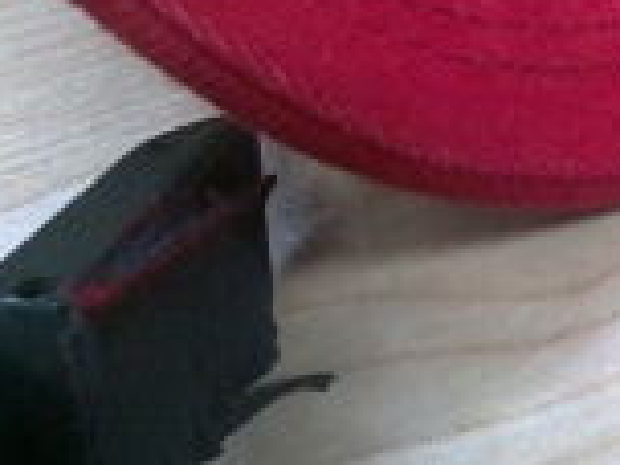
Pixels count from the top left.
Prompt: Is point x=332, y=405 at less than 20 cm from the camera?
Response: Yes.

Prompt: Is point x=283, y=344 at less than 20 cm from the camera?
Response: Yes.

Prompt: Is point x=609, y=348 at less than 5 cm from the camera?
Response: No.

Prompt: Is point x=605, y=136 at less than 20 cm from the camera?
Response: Yes.

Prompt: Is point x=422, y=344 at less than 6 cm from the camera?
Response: No.

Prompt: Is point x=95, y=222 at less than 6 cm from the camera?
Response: No.

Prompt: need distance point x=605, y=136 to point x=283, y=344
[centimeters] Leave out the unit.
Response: 4.3

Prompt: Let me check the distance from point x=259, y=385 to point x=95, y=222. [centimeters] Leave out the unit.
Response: 3.5

